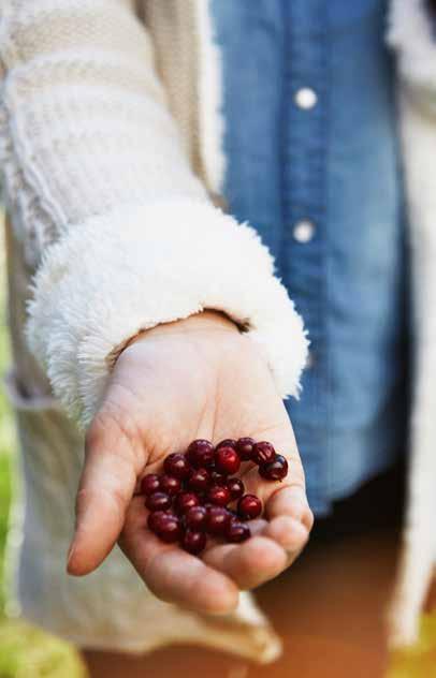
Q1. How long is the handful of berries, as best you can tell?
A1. It's about 6.5cm long.

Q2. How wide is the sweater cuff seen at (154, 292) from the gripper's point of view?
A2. roughly 11.6cm

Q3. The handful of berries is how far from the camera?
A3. Depth: 54.3cm.

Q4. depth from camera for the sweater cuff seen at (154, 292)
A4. 53.4cm or so.

